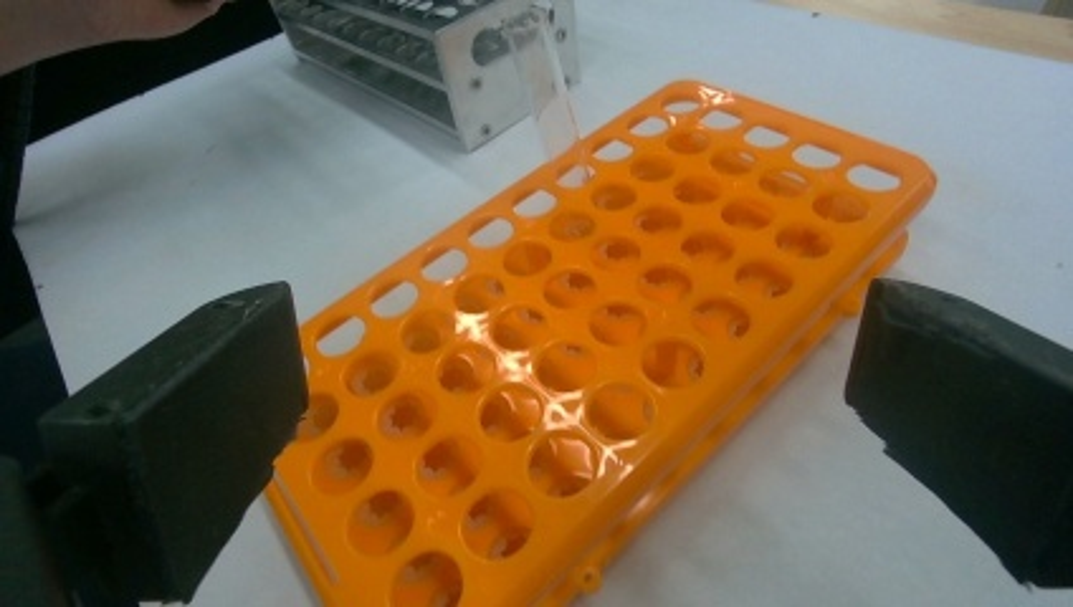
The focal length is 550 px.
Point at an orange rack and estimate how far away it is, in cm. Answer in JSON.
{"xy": [545, 362], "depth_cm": 17.2}
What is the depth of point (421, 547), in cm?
13.9
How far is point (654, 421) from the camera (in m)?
0.151
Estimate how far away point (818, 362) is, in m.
0.209
